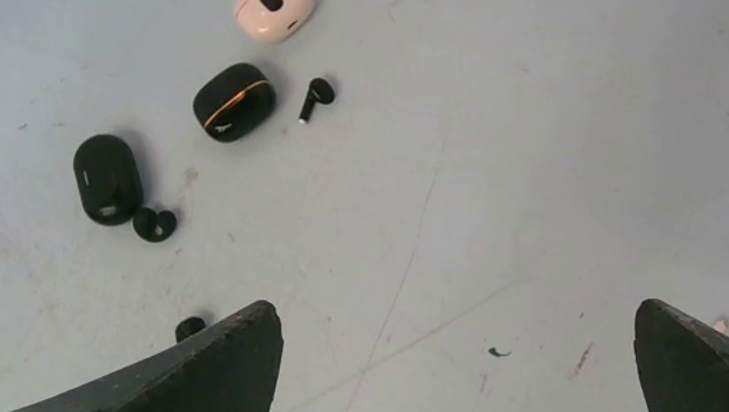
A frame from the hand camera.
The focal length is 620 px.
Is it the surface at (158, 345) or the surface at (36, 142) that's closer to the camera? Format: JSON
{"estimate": "surface at (158, 345)"}

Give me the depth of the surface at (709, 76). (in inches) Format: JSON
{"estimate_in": 13.7}

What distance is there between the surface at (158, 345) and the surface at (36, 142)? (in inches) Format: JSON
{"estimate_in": 7.6}

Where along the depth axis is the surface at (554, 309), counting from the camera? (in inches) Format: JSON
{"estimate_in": 13.2}

